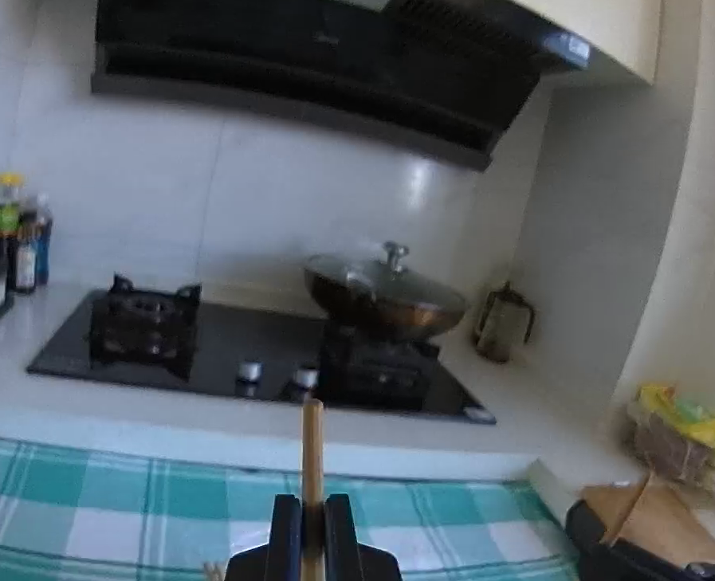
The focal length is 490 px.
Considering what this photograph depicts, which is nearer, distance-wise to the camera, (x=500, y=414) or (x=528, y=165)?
(x=500, y=414)

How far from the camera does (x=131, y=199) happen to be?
99.0cm

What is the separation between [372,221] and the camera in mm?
1151

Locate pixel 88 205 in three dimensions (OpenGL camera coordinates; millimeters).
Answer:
(-578, 211, -961)

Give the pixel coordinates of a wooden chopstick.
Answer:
[312,451]

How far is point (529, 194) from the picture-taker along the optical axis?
4.047ft

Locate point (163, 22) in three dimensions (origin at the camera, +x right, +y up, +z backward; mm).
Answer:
(-336, 517, -772)

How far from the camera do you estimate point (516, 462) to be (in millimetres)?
706

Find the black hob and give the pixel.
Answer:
[256,351]

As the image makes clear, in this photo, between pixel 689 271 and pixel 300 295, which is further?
pixel 300 295

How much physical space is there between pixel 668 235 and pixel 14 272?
126.6 centimetres

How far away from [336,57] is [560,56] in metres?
0.420

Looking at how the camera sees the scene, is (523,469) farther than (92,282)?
No

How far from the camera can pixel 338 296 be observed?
81.1cm

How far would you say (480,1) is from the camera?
0.725 meters

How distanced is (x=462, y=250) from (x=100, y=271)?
0.868 m

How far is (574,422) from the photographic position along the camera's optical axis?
89.4 centimetres

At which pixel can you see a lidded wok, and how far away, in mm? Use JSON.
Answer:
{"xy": [387, 296], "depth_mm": 773}

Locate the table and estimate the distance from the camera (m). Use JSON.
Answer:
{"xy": [9, 535], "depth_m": 0.354}

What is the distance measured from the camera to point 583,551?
0.551 meters

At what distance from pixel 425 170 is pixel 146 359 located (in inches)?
30.38
